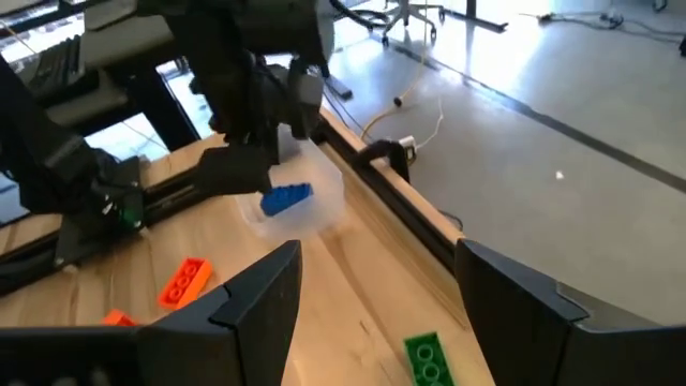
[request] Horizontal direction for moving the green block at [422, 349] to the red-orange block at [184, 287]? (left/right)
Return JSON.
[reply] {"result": "left"}
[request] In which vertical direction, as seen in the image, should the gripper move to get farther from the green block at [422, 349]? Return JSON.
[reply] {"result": "up"}
